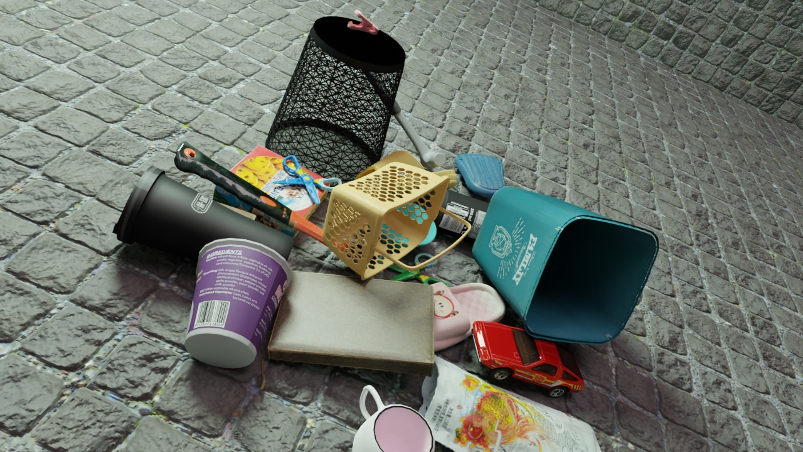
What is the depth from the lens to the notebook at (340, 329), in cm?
75.7
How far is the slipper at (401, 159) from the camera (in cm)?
104.5
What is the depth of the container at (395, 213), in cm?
84.3
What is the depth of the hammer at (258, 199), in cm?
85.4
